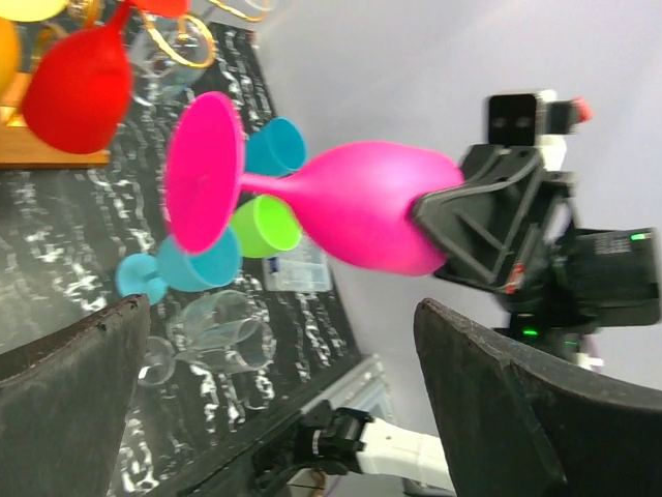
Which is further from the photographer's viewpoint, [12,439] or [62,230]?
[62,230]

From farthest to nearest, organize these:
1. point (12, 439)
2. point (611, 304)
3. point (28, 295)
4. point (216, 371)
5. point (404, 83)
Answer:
1. point (404, 83)
2. point (216, 371)
3. point (28, 295)
4. point (611, 304)
5. point (12, 439)

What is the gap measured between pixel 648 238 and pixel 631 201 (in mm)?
388

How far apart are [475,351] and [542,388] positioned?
2.5 centimetres

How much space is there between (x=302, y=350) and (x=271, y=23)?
2.236 feet

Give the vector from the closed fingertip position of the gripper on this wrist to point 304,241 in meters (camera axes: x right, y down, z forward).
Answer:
(-0.034, -0.032, 0.698)

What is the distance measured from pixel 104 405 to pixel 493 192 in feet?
0.87

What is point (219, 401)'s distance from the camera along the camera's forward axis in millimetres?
648

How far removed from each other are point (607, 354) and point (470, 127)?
40.9 centimetres

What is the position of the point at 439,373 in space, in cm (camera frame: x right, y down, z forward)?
(3.0, 3.5, 13.0)

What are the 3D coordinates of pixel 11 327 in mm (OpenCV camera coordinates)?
(-355, 88, 461)

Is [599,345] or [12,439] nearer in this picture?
[12,439]

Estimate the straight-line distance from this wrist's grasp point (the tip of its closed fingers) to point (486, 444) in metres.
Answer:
0.07

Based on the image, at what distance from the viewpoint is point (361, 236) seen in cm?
25.6

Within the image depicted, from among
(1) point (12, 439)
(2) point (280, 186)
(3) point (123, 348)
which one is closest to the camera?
(1) point (12, 439)

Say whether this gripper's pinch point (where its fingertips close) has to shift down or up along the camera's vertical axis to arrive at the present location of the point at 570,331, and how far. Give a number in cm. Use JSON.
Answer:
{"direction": "down", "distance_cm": 4.8}

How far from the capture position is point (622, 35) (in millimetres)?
633

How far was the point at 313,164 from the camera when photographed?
254 mm

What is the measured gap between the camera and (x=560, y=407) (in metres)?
0.07

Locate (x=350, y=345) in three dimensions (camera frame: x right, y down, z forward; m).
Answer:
(0.037, 0.198, 0.925)

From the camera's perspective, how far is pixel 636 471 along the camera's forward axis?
61mm

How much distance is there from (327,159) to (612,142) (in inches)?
22.63

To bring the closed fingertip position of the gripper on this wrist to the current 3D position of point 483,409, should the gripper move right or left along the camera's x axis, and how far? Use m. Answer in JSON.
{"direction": "right", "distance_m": 0.051}

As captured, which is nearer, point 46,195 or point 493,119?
point 493,119

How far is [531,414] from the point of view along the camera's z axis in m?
0.08

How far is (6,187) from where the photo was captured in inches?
19.39

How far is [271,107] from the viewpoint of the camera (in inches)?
36.56
